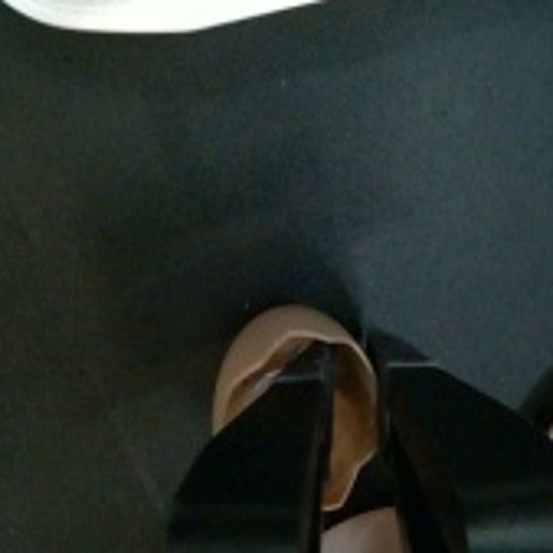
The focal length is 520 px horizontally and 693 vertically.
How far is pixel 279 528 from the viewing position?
71mm

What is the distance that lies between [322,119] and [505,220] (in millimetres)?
59

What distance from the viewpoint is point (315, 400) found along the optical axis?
103 mm

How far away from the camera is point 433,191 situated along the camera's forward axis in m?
0.136

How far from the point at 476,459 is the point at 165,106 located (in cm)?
8.6

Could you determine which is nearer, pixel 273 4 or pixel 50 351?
pixel 273 4

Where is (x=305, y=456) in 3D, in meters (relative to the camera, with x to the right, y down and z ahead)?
(0.005, 0.022, 0.084)

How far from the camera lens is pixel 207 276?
0.438 feet

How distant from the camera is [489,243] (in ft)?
0.471

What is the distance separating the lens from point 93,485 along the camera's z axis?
14.7 centimetres

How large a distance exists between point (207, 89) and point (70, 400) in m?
0.070

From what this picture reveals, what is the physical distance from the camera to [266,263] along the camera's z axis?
13.5 cm

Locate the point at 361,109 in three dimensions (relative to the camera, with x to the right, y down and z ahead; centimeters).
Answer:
(2.1, -3.1, 12.6)

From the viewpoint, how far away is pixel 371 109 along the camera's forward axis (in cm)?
12.7

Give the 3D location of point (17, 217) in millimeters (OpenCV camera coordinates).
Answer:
(-58, -10, 122)

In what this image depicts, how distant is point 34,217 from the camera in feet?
0.401

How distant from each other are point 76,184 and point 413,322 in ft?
0.305

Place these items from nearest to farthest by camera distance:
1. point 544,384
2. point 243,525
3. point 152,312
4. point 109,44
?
point 243,525
point 109,44
point 152,312
point 544,384

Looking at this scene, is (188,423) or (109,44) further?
(188,423)

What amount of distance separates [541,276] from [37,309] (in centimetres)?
14.0

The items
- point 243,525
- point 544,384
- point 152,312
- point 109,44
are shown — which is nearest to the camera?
point 243,525

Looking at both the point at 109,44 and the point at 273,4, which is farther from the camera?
the point at 109,44

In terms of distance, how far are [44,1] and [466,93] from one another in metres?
0.096
